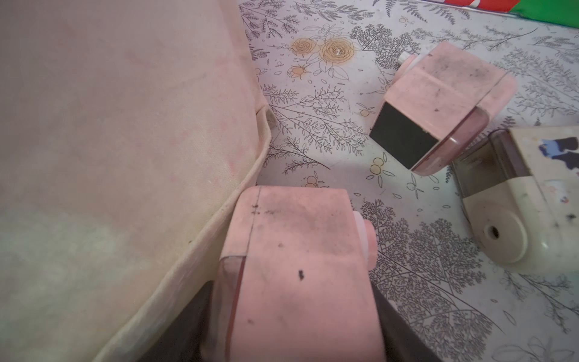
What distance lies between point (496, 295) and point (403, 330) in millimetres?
141

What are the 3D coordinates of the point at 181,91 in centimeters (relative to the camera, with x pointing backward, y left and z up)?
(-9.3, 4.8, 3.7)

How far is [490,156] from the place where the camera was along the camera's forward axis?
0.141m

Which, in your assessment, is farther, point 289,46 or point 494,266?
point 289,46

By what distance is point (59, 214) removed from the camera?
63mm

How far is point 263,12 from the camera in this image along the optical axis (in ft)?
0.919

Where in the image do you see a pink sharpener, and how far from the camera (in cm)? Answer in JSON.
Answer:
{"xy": [297, 265], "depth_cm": 7.6}

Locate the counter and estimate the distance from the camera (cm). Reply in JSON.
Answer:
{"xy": [329, 132], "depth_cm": 20.3}

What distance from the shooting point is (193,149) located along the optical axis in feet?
0.318

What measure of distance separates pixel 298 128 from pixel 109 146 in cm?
16.1

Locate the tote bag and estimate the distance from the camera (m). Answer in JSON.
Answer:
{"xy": [109, 141], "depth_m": 0.070}

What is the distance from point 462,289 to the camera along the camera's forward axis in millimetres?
147

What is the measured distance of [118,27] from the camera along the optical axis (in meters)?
0.071

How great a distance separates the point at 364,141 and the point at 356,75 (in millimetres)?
79

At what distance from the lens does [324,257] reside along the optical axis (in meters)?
0.078

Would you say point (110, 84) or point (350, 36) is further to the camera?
point (350, 36)

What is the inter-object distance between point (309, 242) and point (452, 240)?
0.145m

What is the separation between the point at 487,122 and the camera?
0.447 ft

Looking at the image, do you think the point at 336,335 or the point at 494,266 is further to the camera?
the point at 494,266

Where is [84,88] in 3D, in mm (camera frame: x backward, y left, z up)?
(-65, 65, 27)
